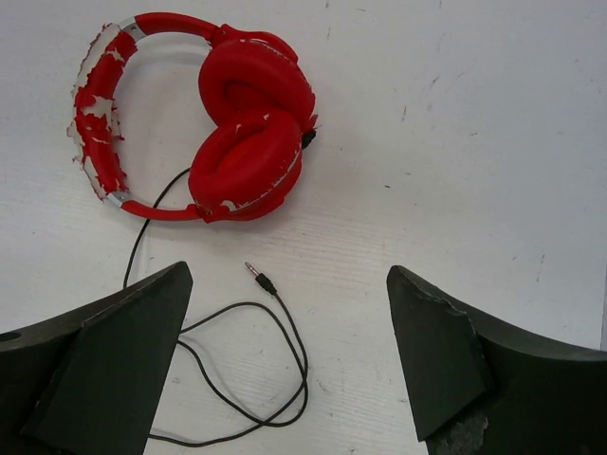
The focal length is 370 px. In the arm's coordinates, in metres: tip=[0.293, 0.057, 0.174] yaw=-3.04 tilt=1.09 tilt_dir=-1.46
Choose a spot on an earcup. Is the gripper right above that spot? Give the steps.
Earcup: pixel (245, 75)
Spot straight below the gripper: (300, 293)
Gap right in the picture ~ -0.038 m
Gap up in the picture ~ 0.148 m
Picture right, in the arm's axes = (cos(yaw), sin(yaw)) = (cos(-3.04), sin(-3.04)) = (-0.995, -0.101)
Picture up, in the arm's axes = (-sin(yaw), cos(yaw)) = (0.101, -0.995)
Move = gap right * picture right + gap up * picture up = -0.038 * (-0.995, -0.101) + 0.148 * (0.101, -0.995) = (0.053, -0.143) m
New position = tip + move = (0.293, 0.057) + (0.053, -0.143) = (0.346, -0.086) m
Distance to move = sqrt(0.053**2 + (-0.143)**2) = 0.153 m
Lined up (within 0.02 m)? 0.153 >= 0.02, so no
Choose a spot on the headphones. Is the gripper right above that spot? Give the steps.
Headphones: pixel (258, 97)
Spot straight below the gripper: (300, 293)
Gap right in the picture ~ -0.030 m
Gap up in the picture ~ 0.141 m
Picture right, in the arm's axes = (cos(yaw), sin(yaw)) = (cos(-3.04), sin(-3.04)) = (-0.995, -0.101)
Picture up, in the arm's axes = (-sin(yaw), cos(yaw)) = (0.101, -0.995)
Move = gap right * picture right + gap up * picture up = -0.030 * (-0.995, -0.101) + 0.141 * (0.101, -0.995) = (0.044, -0.137) m
New position = tip + move = (0.293, 0.057) + (0.044, -0.137) = (0.337, -0.080) m
Distance to move = sqrt(0.044**2 + (-0.137)**2) = 0.144 m
Lined up (within 0.02 m)? 0.144 >= 0.02, so no
